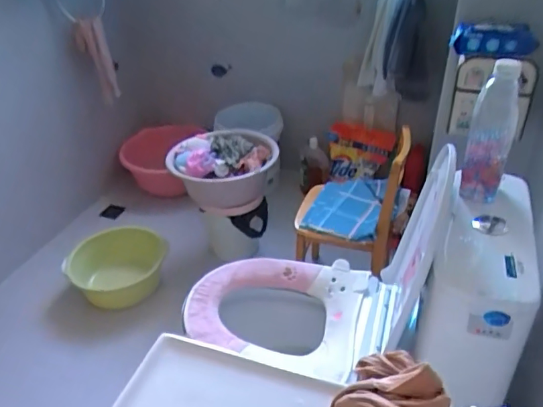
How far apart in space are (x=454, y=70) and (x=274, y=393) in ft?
3.455

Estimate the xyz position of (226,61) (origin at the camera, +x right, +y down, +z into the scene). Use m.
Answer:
(-0.236, -0.755, 2.587)

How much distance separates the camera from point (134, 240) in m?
1.907

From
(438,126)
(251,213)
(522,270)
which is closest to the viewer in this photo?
(522,270)

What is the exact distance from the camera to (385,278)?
1.261 m

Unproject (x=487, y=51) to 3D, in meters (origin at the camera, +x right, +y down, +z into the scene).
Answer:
(0.527, -0.373, 1.192)

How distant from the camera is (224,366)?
509mm

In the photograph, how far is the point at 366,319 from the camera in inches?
47.56

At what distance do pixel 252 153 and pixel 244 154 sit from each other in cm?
5.0

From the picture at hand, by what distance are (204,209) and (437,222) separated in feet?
3.606

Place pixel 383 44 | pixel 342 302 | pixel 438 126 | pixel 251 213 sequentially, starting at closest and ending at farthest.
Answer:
pixel 342 302
pixel 438 126
pixel 383 44
pixel 251 213

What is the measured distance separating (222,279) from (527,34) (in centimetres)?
94.0

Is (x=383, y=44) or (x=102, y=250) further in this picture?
(x=102, y=250)

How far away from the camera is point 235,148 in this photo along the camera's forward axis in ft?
6.257

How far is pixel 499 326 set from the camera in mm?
718

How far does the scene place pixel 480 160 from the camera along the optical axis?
2.871 feet

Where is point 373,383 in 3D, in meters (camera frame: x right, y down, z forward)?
(0.088, 0.155, 0.421)

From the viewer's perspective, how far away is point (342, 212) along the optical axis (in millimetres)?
1713

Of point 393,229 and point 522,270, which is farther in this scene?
point 393,229

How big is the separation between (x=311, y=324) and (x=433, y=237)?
1.842 feet

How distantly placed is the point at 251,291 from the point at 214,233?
665 millimetres

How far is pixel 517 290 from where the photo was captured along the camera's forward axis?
2.345 ft
